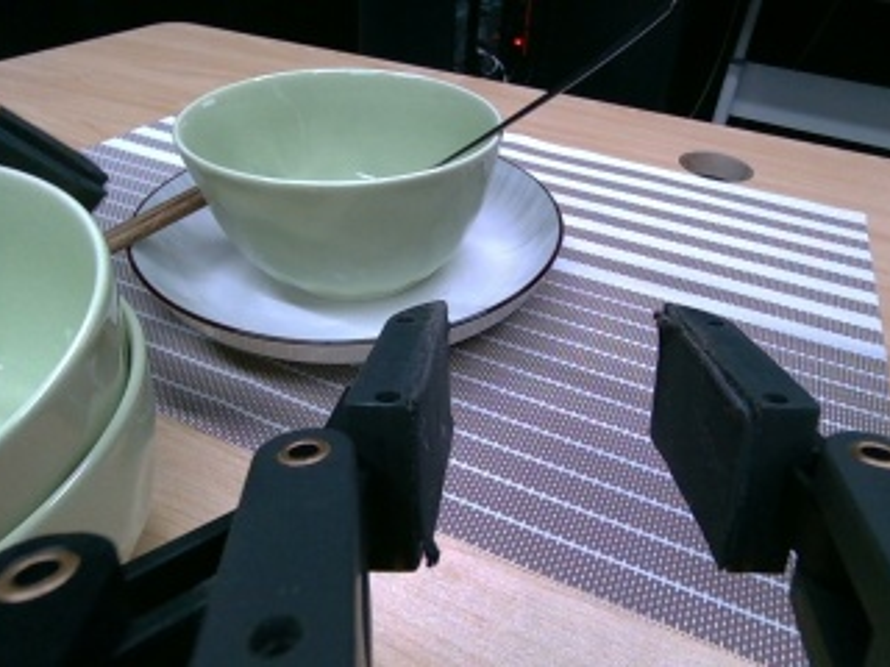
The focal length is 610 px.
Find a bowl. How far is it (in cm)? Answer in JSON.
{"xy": [315, 145], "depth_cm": 28.1}
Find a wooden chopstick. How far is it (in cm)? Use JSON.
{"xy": [123, 234], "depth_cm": 22.9}
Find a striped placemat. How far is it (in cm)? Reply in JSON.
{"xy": [560, 493], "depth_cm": 19.4}
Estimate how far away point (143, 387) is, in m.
0.133
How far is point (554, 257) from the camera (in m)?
0.242
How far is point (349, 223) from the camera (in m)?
0.199
